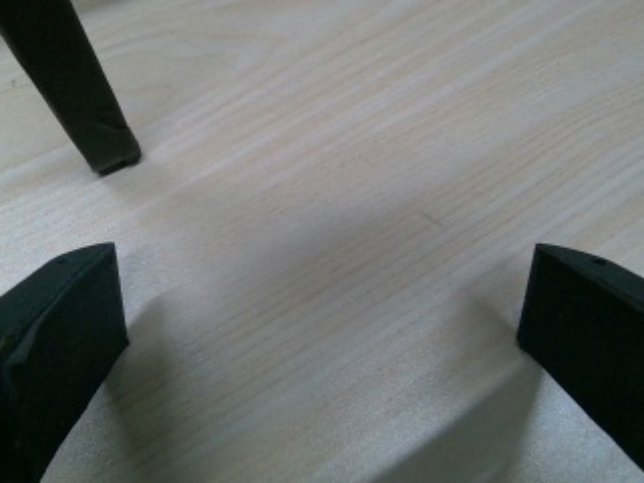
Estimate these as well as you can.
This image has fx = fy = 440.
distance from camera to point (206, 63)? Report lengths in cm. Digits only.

13.2

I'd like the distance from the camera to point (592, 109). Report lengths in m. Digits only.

0.138

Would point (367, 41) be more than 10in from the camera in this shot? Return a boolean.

false

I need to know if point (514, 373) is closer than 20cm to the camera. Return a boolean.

true

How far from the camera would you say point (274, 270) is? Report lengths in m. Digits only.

0.103

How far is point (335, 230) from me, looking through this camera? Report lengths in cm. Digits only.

11.0

